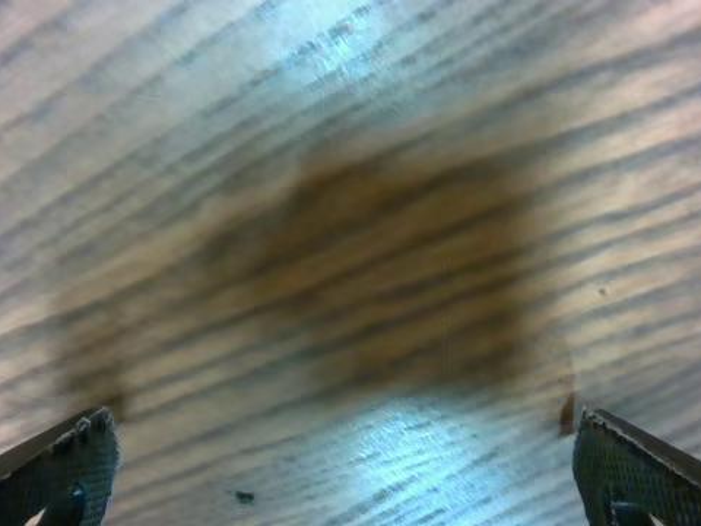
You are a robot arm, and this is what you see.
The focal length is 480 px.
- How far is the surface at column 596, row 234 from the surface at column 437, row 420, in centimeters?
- 5.1 centimeters.
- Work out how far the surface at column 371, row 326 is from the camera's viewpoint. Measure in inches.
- 3.9 inches.
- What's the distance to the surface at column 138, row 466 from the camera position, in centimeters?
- 10.6 centimeters.
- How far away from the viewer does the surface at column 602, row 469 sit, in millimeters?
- 86 millimeters.
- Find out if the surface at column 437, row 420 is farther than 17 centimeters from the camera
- Nope.
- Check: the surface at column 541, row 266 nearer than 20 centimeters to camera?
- Yep.
